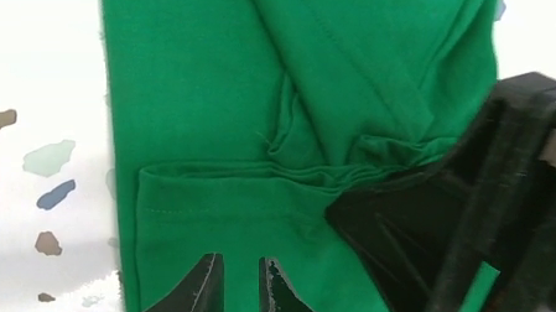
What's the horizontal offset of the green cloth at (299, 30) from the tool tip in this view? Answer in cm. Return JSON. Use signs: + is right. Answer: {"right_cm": 2.4}
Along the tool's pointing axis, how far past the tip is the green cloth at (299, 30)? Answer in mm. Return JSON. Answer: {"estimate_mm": 121}
